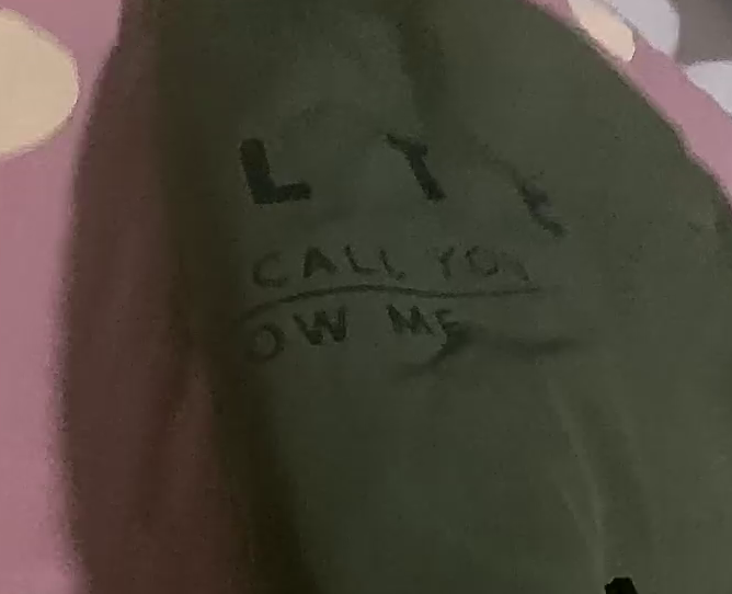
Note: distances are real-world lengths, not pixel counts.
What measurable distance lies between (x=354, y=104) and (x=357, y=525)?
0.376 ft

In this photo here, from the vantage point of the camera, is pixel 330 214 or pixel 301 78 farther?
pixel 301 78

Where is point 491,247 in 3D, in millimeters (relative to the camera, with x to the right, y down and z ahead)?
(29, -12, 158)

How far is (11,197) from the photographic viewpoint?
7.27 inches

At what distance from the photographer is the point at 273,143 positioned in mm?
155

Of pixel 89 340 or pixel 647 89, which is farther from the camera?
pixel 647 89

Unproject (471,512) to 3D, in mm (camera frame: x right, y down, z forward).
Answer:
(16, 33, 98)

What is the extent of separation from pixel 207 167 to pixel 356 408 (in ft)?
0.243

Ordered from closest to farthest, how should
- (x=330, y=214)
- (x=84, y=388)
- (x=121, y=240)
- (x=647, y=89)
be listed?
1. (x=330, y=214)
2. (x=84, y=388)
3. (x=121, y=240)
4. (x=647, y=89)

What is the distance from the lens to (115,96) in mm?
232

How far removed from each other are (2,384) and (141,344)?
40 mm

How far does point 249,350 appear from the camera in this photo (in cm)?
11.7

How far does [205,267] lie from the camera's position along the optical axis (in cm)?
13.5

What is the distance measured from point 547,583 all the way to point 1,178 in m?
0.189

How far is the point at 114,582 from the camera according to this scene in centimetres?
13.4

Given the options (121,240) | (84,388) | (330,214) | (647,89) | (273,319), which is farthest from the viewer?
(647,89)

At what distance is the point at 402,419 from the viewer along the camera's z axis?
109mm

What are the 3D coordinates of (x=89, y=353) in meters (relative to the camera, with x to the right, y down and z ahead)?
(-0.073, 0.012, 0.168)

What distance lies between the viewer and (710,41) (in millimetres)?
943

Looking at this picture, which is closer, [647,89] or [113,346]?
[113,346]

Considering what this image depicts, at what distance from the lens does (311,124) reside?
0.162m

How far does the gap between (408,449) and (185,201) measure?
82 millimetres
